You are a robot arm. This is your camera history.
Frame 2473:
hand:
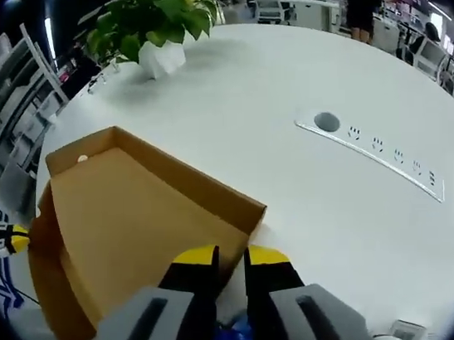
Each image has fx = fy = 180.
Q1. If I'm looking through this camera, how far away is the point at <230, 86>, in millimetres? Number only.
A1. 316

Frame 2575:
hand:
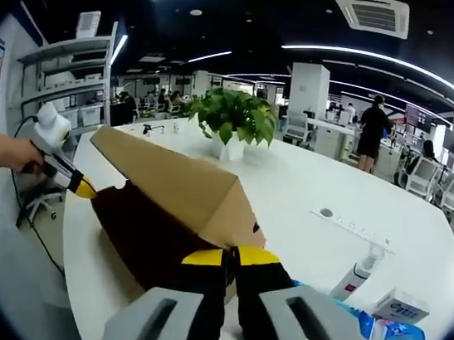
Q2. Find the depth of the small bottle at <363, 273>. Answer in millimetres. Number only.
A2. 147

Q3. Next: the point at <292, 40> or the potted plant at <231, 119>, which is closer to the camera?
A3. potted plant at <231, 119>

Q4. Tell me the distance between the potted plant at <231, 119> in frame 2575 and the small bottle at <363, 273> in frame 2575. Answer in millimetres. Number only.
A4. 589

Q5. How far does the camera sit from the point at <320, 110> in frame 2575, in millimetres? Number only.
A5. 4738

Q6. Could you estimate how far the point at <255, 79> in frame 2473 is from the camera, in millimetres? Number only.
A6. 314

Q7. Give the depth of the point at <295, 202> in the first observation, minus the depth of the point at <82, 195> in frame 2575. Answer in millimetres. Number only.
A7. -58

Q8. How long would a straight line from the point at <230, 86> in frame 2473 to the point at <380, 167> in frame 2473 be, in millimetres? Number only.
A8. 295

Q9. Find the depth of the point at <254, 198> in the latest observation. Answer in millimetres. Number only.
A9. 479

